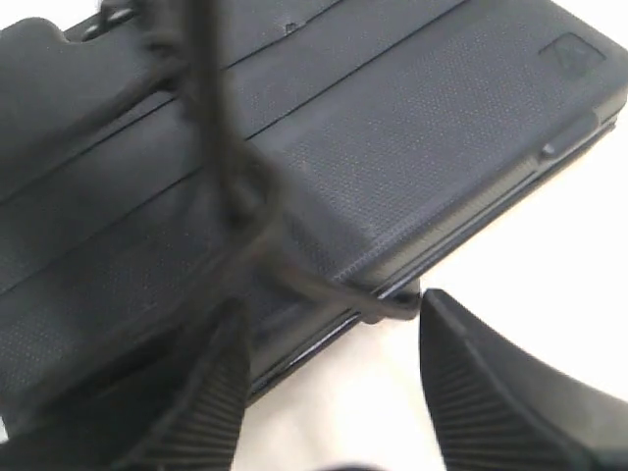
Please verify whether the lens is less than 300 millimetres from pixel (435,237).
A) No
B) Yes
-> B)
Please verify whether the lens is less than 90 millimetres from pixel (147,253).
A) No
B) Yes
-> A)
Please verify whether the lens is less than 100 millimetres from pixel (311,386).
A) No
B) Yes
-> A)
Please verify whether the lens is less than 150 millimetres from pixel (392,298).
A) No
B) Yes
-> A)
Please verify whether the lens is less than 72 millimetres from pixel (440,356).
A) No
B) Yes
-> A)
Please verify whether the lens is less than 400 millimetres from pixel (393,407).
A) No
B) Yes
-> B)
